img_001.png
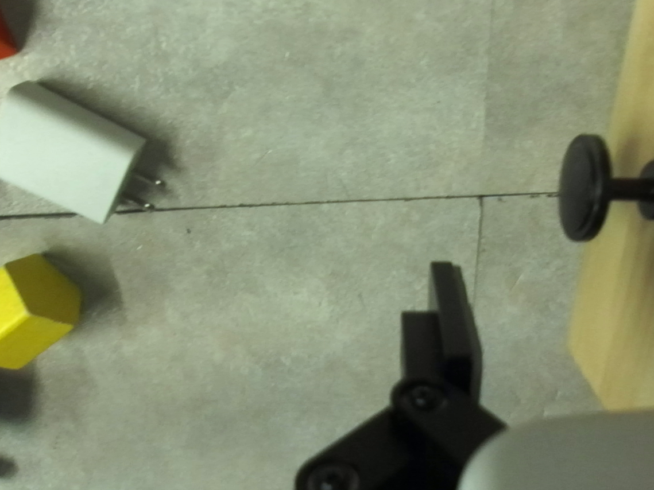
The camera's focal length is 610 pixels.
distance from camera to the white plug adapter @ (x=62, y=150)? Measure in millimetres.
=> 265 millimetres
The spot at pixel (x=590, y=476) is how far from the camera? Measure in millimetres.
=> 69 millimetres
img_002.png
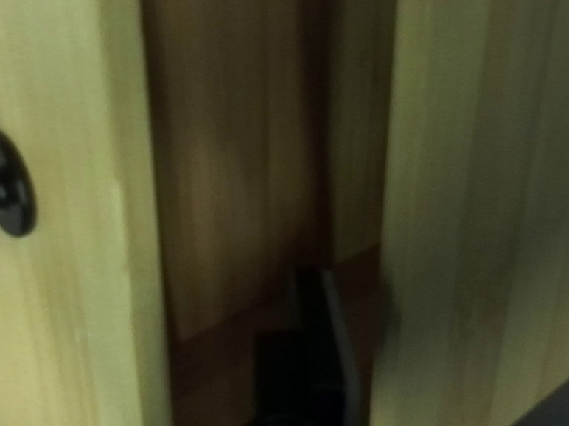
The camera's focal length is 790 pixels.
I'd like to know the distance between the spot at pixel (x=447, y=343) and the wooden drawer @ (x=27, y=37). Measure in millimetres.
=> 97 millimetres
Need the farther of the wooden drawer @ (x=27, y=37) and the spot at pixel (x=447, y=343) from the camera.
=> The spot at pixel (x=447, y=343)
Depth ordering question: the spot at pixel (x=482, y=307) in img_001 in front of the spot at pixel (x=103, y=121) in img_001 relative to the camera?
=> No
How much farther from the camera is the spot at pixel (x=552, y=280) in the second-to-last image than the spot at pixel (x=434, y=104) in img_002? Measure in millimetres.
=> 194 millimetres
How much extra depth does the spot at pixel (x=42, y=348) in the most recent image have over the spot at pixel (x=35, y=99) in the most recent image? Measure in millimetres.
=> 29 millimetres
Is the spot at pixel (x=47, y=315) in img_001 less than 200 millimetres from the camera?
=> No
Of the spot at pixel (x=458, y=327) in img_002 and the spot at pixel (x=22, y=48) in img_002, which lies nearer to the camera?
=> The spot at pixel (x=22, y=48) in img_002
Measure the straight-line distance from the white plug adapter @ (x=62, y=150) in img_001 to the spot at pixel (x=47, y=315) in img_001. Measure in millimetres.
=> 77 millimetres
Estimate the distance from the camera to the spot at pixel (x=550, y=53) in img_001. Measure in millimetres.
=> 272 millimetres
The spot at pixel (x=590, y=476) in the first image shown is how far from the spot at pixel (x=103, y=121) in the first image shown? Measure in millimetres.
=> 252 millimetres
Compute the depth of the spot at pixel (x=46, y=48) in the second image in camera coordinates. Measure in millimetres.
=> 102 millimetres
